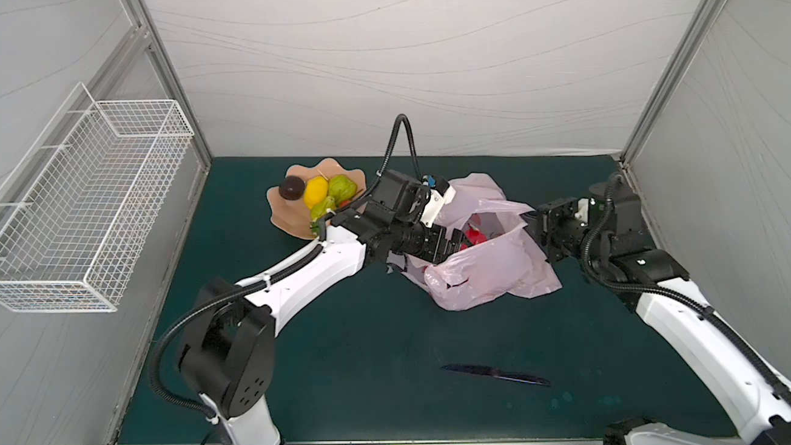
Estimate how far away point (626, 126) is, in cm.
121.4
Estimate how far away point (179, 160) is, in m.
0.78
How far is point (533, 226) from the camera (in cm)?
74.1
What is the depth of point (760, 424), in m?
0.42
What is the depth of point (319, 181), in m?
1.12
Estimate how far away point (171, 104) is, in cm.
76.6
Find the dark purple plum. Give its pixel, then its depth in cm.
(290, 188), 107.8 cm
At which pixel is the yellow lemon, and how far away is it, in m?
(316, 187), 1.106 m
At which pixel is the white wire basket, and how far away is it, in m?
(116, 163), 0.786 m
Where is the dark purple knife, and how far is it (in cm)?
(472, 369), 87.2 cm
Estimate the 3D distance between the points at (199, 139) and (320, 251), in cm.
80.0
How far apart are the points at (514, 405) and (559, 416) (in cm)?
8.2
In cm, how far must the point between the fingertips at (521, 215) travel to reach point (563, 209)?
10.5
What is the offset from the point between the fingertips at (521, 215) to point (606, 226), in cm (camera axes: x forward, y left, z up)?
-20.5, -6.1, -0.8
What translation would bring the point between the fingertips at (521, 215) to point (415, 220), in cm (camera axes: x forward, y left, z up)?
-8.4, 19.8, -0.5
